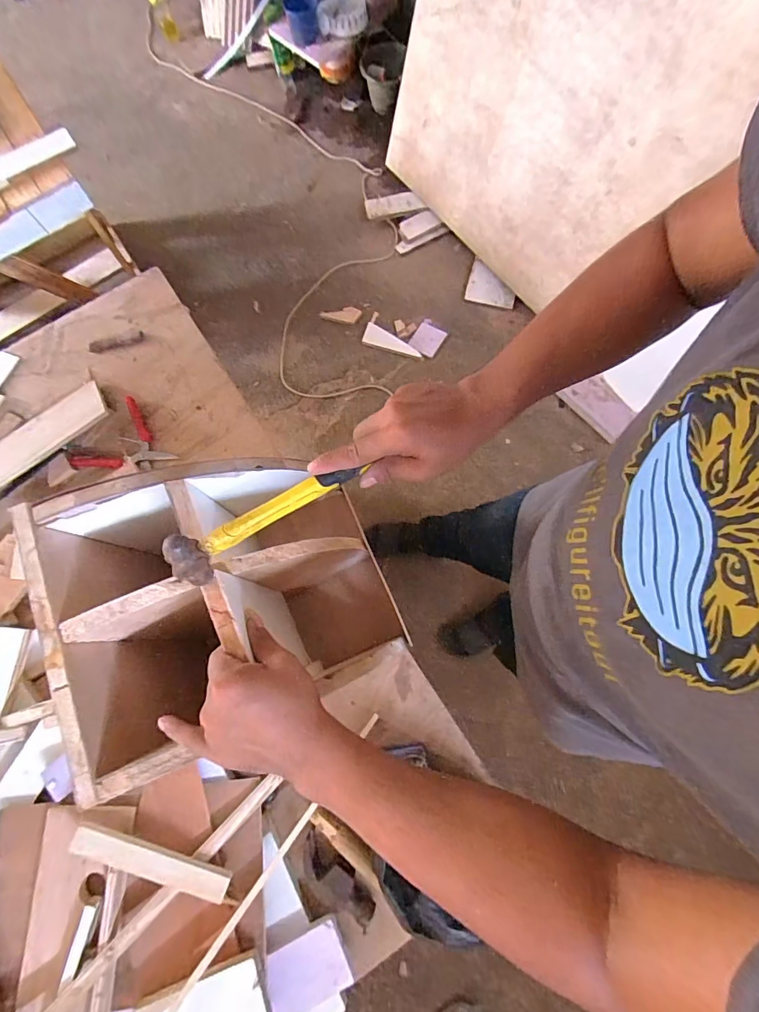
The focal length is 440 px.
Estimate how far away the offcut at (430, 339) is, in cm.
169.6
